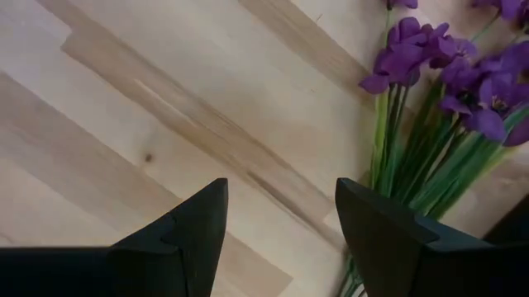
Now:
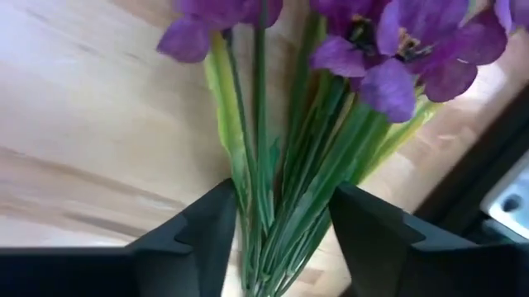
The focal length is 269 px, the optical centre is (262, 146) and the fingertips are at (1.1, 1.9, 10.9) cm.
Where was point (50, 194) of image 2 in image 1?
[247, 157]
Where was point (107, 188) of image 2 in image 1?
[275, 161]
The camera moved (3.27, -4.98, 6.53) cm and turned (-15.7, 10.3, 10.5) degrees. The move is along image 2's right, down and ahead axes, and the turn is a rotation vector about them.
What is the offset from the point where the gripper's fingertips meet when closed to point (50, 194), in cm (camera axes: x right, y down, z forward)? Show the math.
Same point in image 1: (247, 157)
Lens distortion: small
Corrected for the turn = (247, 157) rotated by (15.7, -10.3, -10.5) degrees = (192, 89)
Disparity in x = 192 - 50 = 142 px
Pixels from centre = 192 - 262 = -70 px
Depth = (focal length * move right - pixels from centre * move ahead) / disparity = (269 * 3.27 - (-70) * 6.53) / 142 = (879.63 - (-457.1)) / 142 = 1336.73 / 142 = 9.4 cm
Right of the camera ~ -7.6 cm
Down from the camera ~ 1.7 cm
From the fingertips = (right, down, depth) - fingertips = (-7.6, 1.7, 9.4) - (1.1, 1.9, 10.9) = (-8.7, -0.2, -1.5) cm
Would the fingertips close on that exact spot? no
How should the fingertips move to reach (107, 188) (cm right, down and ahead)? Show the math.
Same point in image 1: (275, 161)
Lens distortion: small
Corrected for the turn = (275, 161) rotated by (15.7, -10.3, -10.5) degrees = (222, 88)
Disparity in x = 222 - 107 = 115 px
Pixels from centre = 222 - 262 = -40 px
Depth = (focal length * move right - pixels from centre * move ahead) / disparity = (269 * 3.27 - (-40) * 6.53) / 115 = (879.63 - (-261.2)) / 115 = 1140.83 / 115 = 9.9 cm
Right of the camera = (x - centre x) * depth / focal length = (107 - 262) * 9.9 / 269 = -5.7 cm
Down from the camera = (y - centre y) * depth / focal length = (188 - 146) * 9.9 / 269 = 1.5 cm
From the fingertips = (right, down, depth) - fingertips = (-5.7, 1.5, 9.9) - (1.1, 1.9, 10.9) = (-6.8, -0.4, -1.0) cm
Would the fingertips close on that exact spot? no
